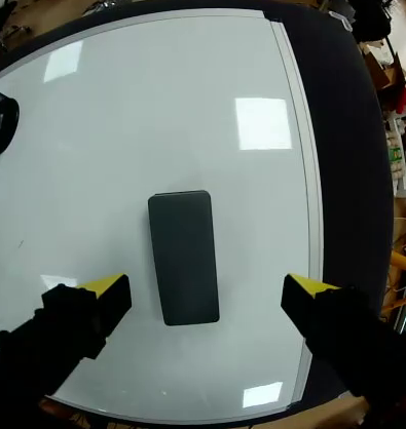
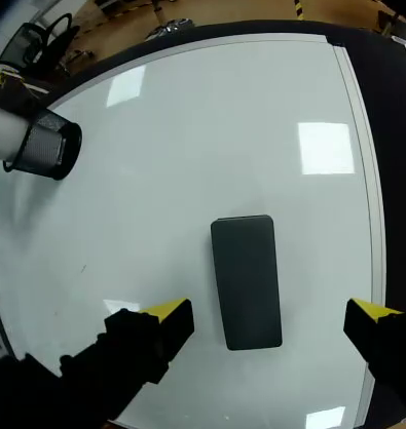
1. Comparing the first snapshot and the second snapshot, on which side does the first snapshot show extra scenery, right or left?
right
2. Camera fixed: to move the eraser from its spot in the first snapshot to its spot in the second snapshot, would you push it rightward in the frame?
yes
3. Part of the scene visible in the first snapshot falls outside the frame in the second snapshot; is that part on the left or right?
right
